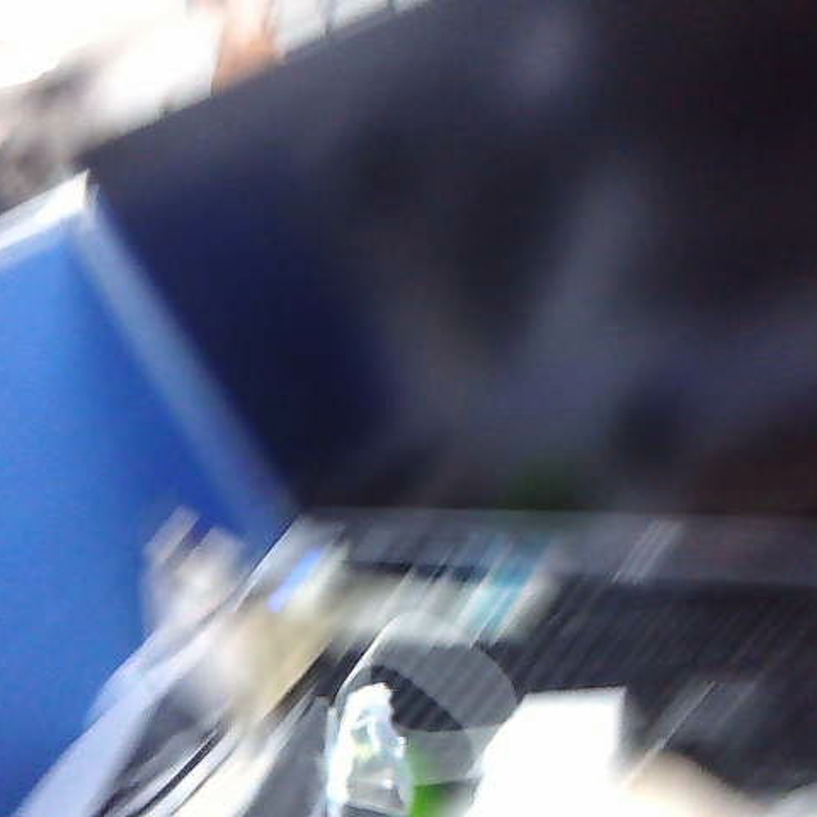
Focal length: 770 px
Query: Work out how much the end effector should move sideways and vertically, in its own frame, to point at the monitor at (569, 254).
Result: In the gripper's frame, pointing the fingers straight at the monitor at (569, 254) calls for a shift of 3.2 in right and 2.2 in down.
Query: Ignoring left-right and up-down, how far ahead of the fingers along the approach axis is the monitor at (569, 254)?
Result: The forward offset of the monitor at (569, 254) from the gripper's fingertips along the gripper's pointing direction is 12.1 in.
